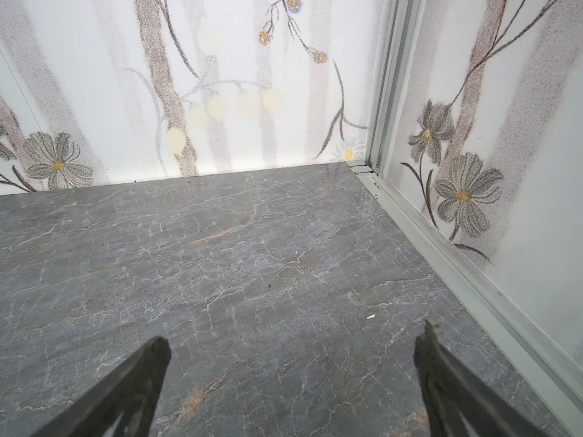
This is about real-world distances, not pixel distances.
pixel column 12, row 230 distance from pixel column 64, row 81:
22.0 centimetres.
measured distance pixel column 394, row 269 to pixel column 130, row 154:
46.9 centimetres.
pixel column 537, row 77 range from camera:
23.9 centimetres.
range pixel column 537, row 77 to pixel column 140, row 326:
43.7 centimetres.
closer one (pixel column 394, row 269, pixel column 378, row 216):
Pixel column 394, row 269.
depth to pixel column 64, row 81:
37.3 centimetres.
pixel column 130, row 154 observed depth:
44.4 centimetres.
